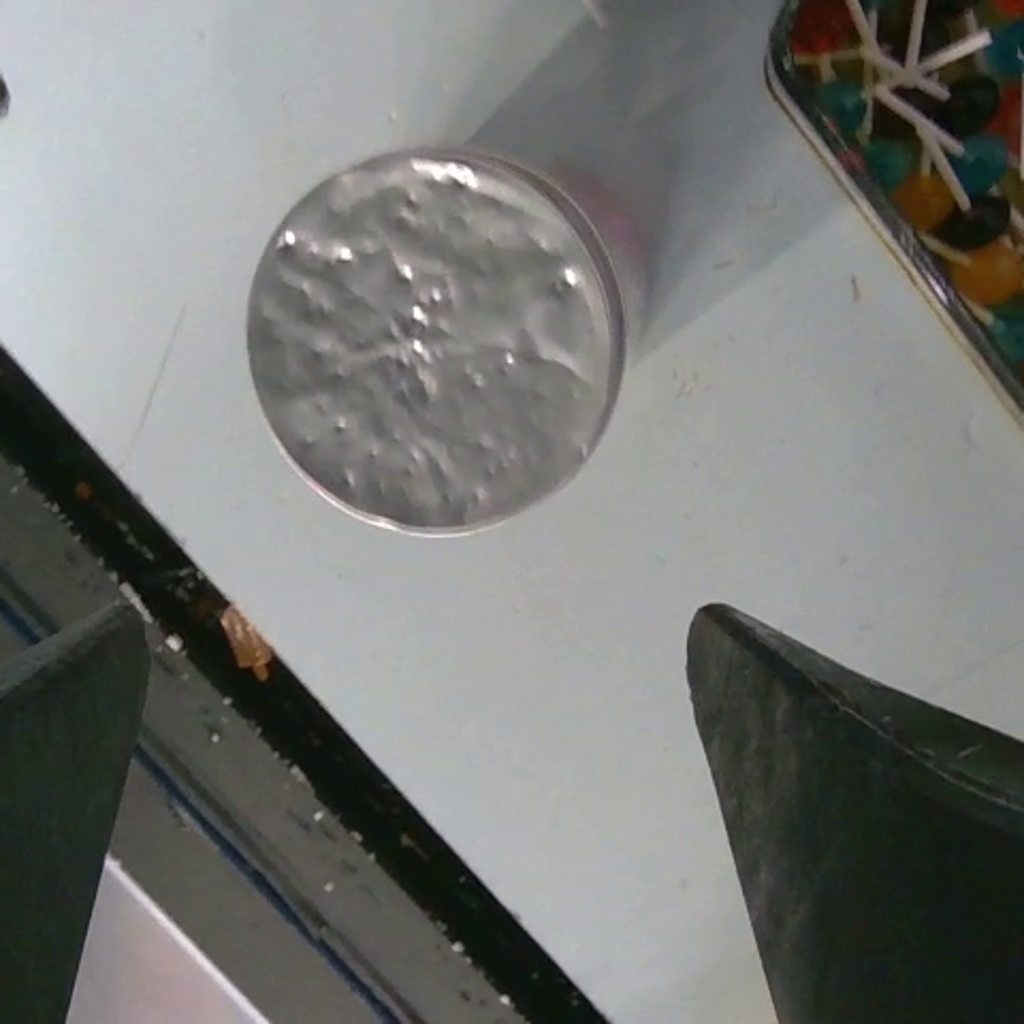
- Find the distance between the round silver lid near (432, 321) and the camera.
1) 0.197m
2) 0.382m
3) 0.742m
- 1) 0.197m
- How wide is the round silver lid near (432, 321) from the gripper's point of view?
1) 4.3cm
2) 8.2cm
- 2) 8.2cm
